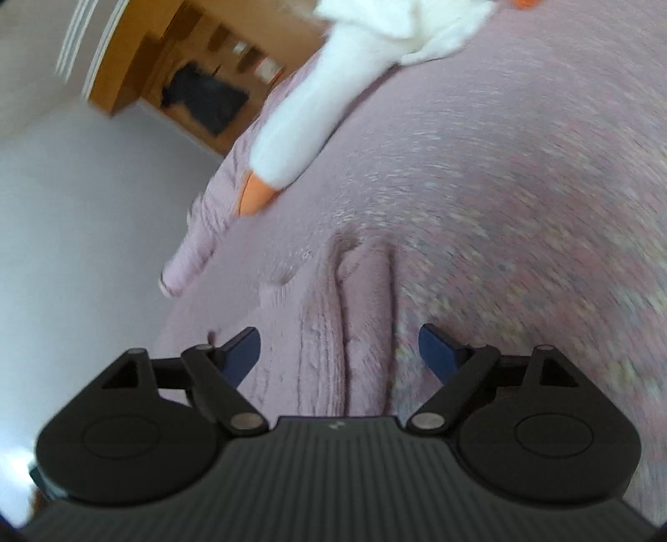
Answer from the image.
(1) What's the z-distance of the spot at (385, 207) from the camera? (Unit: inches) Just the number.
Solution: 9.6
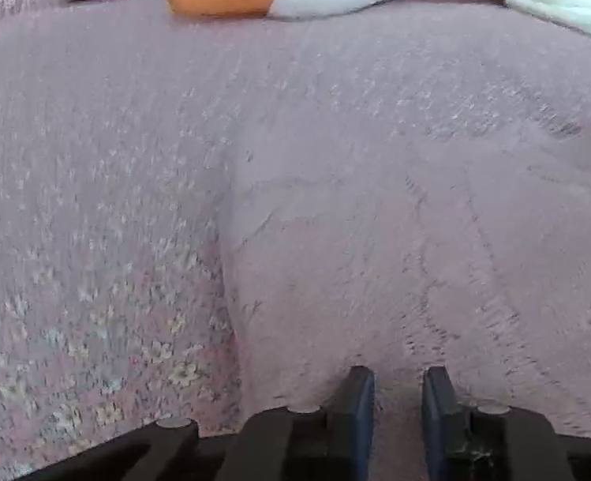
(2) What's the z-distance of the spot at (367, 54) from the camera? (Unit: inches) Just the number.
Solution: 20.1
